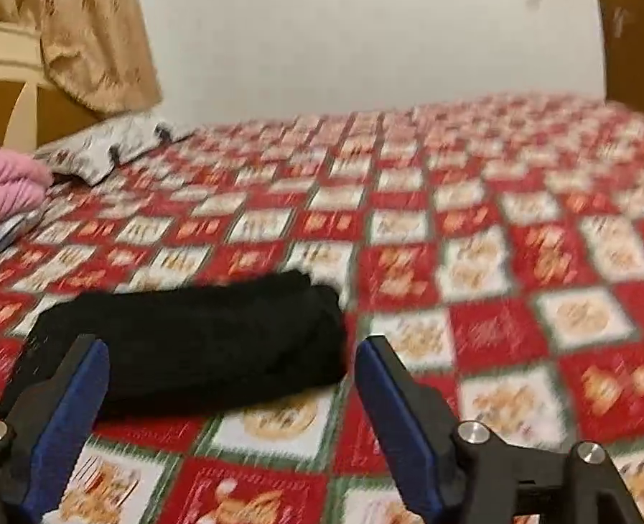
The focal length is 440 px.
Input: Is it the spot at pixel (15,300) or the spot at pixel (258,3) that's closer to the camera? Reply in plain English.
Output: That would be the spot at pixel (15,300).
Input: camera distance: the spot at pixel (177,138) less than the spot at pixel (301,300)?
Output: no
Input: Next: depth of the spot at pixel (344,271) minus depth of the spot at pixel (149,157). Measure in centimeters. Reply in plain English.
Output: Close to -67.8 cm.
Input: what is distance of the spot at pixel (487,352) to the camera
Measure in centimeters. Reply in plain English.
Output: Around 34.6 cm.
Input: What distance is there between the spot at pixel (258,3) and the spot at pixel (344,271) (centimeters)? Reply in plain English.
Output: The distance is about 208.9 cm.
